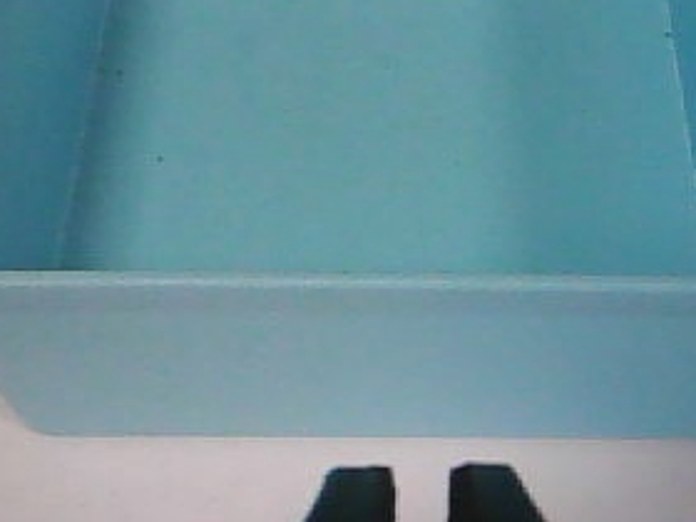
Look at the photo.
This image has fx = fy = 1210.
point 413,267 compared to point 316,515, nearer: point 316,515
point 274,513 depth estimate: 0.363 metres
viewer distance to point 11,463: 0.376 metres
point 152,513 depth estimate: 0.365 metres
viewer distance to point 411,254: 0.404 metres
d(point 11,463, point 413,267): 0.138 metres
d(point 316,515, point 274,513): 0.267 metres
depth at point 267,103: 0.444 metres
